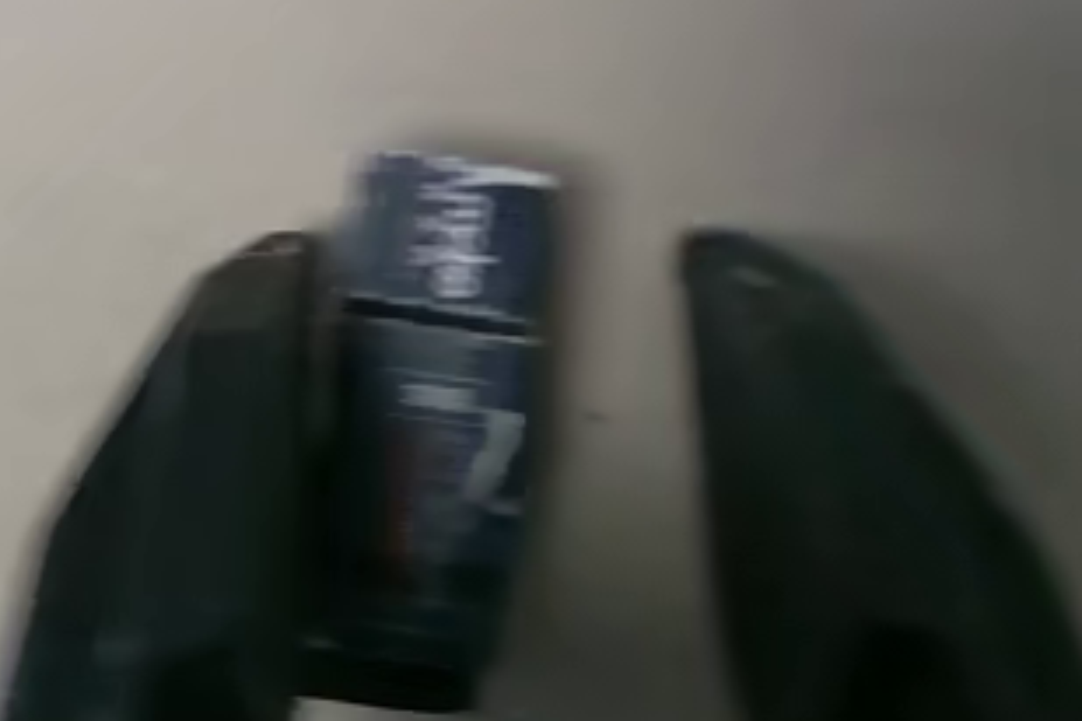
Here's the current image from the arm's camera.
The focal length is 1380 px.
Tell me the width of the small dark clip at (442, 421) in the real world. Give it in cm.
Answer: 1.7 centimetres
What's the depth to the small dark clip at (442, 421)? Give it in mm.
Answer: 110 millimetres
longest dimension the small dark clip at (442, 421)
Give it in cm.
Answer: 4.5 centimetres
